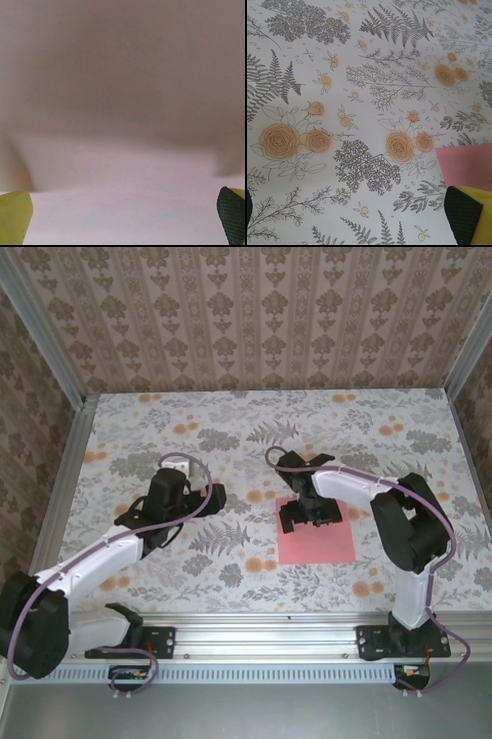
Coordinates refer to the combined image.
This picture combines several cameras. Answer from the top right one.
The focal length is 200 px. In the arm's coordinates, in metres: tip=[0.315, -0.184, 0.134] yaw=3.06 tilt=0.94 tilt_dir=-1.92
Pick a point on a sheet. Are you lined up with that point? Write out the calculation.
Sheet: pixel (472, 163)
Spot straight below the gripper: (306, 206)
Gap right in the image: about 0.235 m
Gap up in the image: about 0.057 m
Image right, in the arm's axes = (cos(yaw), sin(yaw)) = (cos(3.06), sin(3.06)) = (-0.997, 0.082)
Image up, in the arm's axes = (-sin(yaw), cos(yaw)) = (-0.082, -0.997)
Move = gap right * image right + gap up * image up = 0.235 * (-0.997, 0.082) + 0.057 * (-0.082, -0.997) = (-0.239, -0.038) m
New position = tip + move = (0.315, -0.184) + (-0.239, -0.038) = (0.076, -0.222) m
Distance to move = sqrt((-0.239)^2 + (-0.038)^2) = 0.242 m
Lined up (within 0.02 m)? 0.242 >= 0.02, so no
